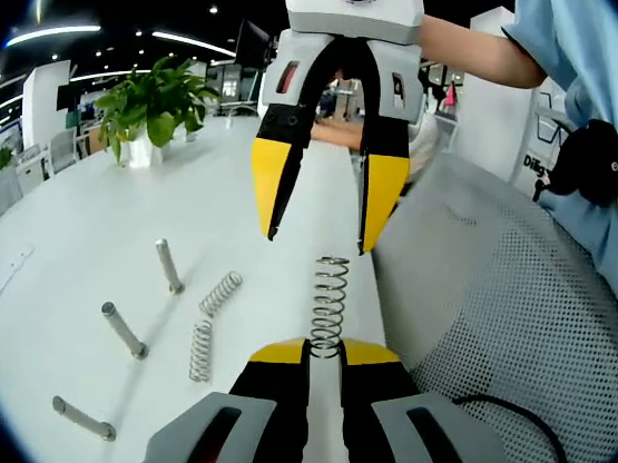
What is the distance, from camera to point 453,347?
157mm

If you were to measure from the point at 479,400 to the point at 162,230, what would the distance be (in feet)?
1.299

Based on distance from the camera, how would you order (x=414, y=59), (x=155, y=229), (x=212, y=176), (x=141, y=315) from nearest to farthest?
(x=414, y=59)
(x=141, y=315)
(x=155, y=229)
(x=212, y=176)

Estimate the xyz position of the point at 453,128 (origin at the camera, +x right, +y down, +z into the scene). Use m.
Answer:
(1.295, -0.947, 1.699)

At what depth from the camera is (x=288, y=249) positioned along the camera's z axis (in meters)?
0.283

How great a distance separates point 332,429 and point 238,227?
0.866 ft

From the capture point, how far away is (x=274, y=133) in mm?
107

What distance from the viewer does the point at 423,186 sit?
0.843 ft

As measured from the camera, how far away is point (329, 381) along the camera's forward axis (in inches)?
5.85

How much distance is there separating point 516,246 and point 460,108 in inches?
96.04

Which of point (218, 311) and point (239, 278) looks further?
point (239, 278)

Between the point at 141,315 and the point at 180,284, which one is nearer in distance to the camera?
the point at 141,315

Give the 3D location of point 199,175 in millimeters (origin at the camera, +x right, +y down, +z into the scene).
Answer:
(-244, -126, 477)

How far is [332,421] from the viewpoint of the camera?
121 millimetres

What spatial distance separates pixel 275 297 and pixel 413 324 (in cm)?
13.6

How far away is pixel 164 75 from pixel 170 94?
2.41 inches

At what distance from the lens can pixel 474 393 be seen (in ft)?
0.361

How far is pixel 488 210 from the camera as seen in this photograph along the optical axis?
17.5 centimetres

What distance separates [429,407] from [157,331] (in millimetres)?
206

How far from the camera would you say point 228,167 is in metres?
0.532

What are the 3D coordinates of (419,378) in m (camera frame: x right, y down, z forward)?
(0.095, 0.129, 0.160)

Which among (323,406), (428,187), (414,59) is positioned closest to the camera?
(414,59)

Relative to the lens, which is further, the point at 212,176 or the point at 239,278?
the point at 212,176
